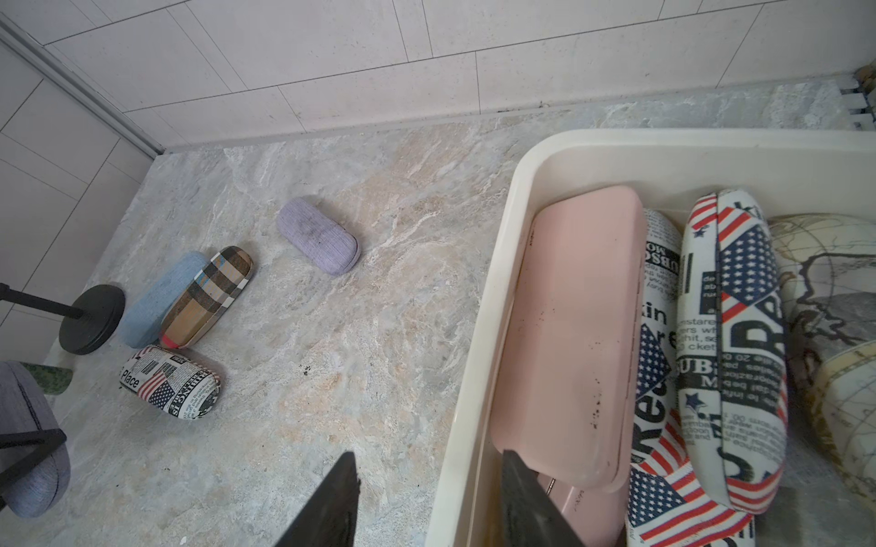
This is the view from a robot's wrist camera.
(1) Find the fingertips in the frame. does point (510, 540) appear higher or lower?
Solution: lower
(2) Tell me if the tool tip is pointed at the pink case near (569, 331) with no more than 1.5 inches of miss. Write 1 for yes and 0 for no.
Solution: 0
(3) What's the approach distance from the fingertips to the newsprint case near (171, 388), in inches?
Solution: 9 inches
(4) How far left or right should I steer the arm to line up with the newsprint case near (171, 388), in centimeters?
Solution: 33 centimeters left
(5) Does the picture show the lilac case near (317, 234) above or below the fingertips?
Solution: above
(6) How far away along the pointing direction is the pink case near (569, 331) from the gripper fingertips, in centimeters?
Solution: 8 centimeters
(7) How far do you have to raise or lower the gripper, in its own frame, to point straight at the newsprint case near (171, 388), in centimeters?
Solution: 19 centimeters down
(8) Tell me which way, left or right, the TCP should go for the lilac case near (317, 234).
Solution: left
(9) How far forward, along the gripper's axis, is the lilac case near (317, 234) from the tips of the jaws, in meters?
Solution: 0.35 meters
